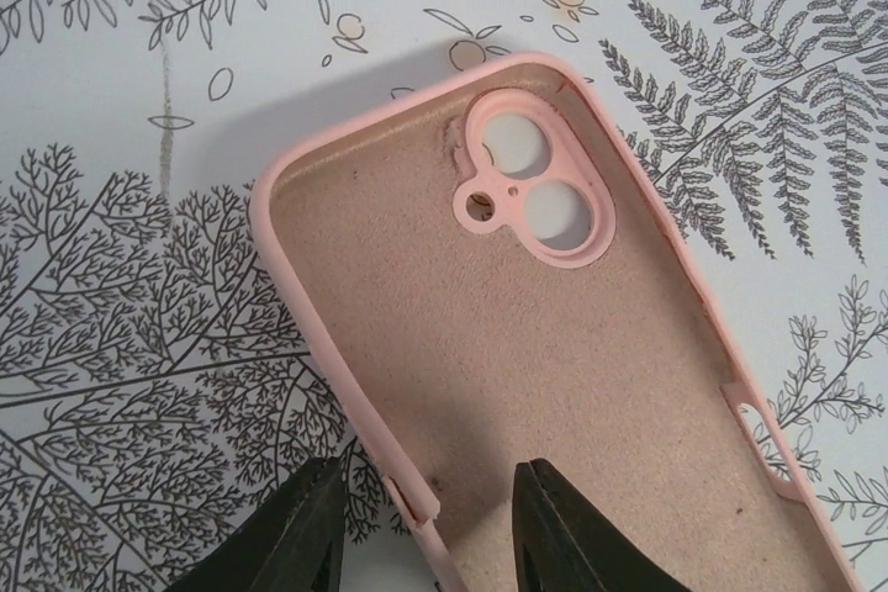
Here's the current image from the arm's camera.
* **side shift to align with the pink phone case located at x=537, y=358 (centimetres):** right by 2
